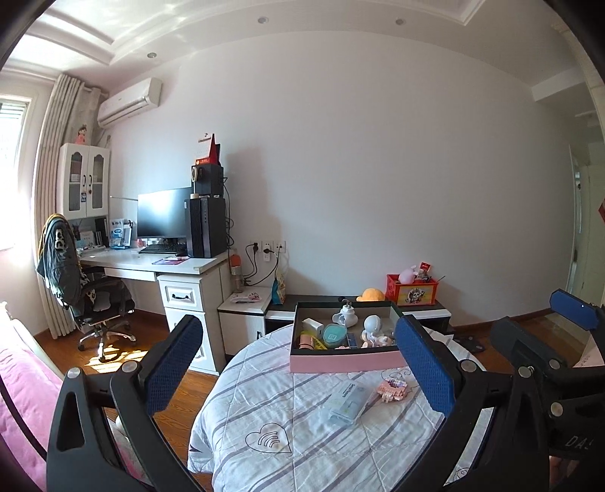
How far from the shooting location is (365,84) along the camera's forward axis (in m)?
1.387

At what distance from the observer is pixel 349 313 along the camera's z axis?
1.927 ft

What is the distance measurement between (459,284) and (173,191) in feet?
7.627

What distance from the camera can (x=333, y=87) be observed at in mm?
1421

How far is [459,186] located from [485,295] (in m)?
0.981

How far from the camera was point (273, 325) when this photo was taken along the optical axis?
4.402 feet

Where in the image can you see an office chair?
[94,302]

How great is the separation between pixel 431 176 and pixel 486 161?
24.91 inches

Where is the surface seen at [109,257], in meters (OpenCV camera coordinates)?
(-1.444, 0.068, 1.371)

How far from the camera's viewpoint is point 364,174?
1507 mm

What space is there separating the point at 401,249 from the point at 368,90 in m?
1.219

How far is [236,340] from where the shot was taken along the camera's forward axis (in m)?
1.373

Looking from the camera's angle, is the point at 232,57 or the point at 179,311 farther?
the point at 232,57

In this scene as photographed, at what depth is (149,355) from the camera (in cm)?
7.0

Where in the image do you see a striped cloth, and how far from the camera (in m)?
[287, 423], 0.287 m

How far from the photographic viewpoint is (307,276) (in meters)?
1.654

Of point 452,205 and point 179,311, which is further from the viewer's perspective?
point 452,205

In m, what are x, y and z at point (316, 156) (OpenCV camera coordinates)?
(0.134, -0.640, 1.521)

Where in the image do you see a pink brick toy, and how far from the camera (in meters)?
(393, 388), 0.328 meters

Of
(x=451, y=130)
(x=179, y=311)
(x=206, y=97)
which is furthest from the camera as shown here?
(x=206, y=97)

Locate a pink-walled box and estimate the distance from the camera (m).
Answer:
(346, 361), 0.414 m

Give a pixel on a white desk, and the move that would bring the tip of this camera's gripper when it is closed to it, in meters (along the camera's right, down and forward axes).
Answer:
[159,269], offset (-0.796, 0.084, 1.045)

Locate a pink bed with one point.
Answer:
(22, 397)
